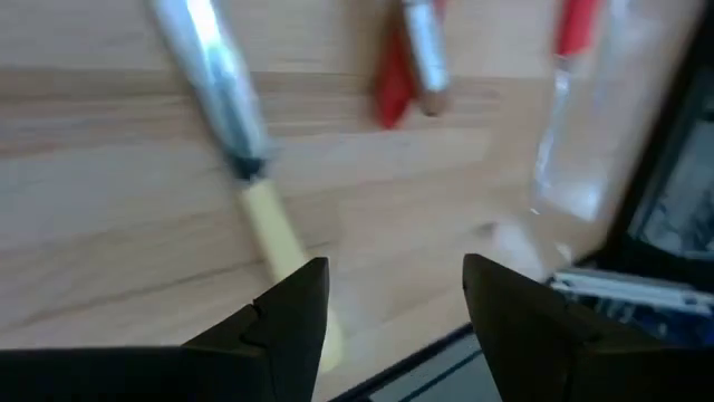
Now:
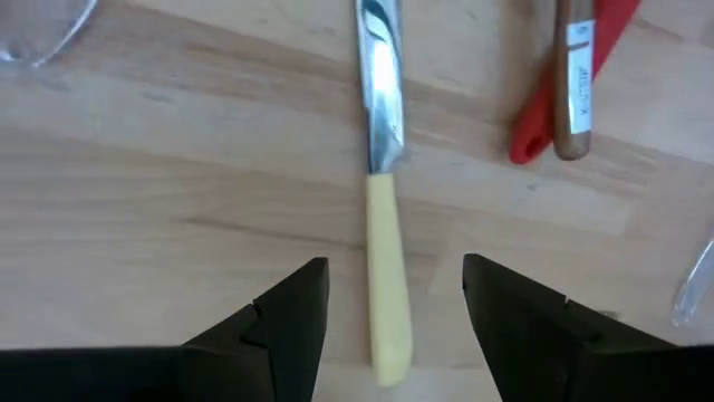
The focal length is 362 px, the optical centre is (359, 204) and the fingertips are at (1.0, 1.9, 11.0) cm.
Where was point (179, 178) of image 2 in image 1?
out of view
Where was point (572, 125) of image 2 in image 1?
[431, 84]
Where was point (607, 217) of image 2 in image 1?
[468, 148]
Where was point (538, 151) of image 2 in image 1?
[404, 112]
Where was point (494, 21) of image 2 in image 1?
out of view
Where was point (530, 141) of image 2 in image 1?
[395, 104]
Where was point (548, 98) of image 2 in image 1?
[401, 59]
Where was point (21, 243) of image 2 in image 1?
out of view
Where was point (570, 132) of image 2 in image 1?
[431, 91]
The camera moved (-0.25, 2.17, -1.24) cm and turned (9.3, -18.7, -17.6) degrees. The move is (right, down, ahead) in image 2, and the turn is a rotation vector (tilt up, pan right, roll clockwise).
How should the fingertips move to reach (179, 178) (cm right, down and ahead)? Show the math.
In image 1: out of view, so can't triangulate
Depth by eye: about 13.4 cm
Right of the camera = (x - centre x) * depth / focal length = (179 - 359) * 13.4 / 362 = -6.7 cm
Down from the camera = (y - centre y) * depth / focal length = (178 - 204) * 13.4 / 362 = -1.0 cm
Offset = (right, down, depth) - fingertips = (-6.7, -1.0, 13.4) - (1.0, 1.9, 11.0) = (-7.7, -2.9, 2.4) cm
Between the fingers? no
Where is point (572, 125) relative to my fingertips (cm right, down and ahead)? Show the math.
In image 1: (431, 84)
Lens distortion: small
Without the rotation = (431, 84) rotated by (-9.3, 18.7, 17.6) degrees = (590, 183)
Parallax in y = 183 - 125 = 58 px
Pixels from centre = 183 - 204 = -21 px
Depth = (focal length * move down - pixels from centre * move ahead) / parallax = (362 * 2.17 - (-21) * (-1.24)) / 58 = (785.54 - 26.04) / 58 = 759.5 / 58 = 13.1 cm
Right of the camera = (x - centre x) * depth / focal length = (572 - 359) * 13.1 / 362 = 7.7 cm
Down from the camera = (y - centre y) * depth / focal length = (125 - 204) * 13.1 / 362 = -2.9 cm
Offset = (right, down, depth) - fingertips = (7.7, -2.9, 13.1) - (1.0, 1.9, 11.0) = (6.7, -4.8, 2.1) cm
Between the fingers? no
